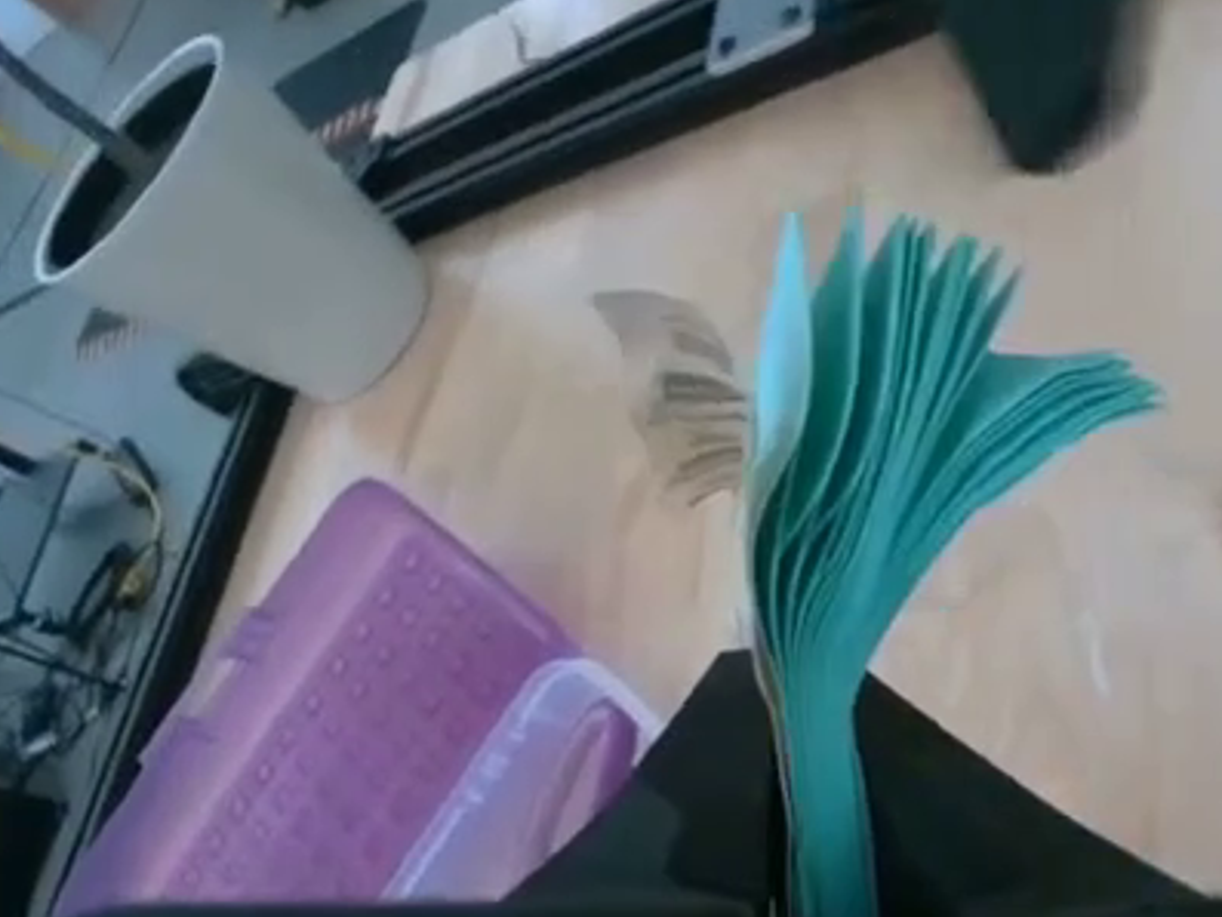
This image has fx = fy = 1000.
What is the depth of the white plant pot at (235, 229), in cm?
46.2
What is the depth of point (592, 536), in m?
0.373
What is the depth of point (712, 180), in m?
0.425
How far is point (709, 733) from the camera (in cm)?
8.4
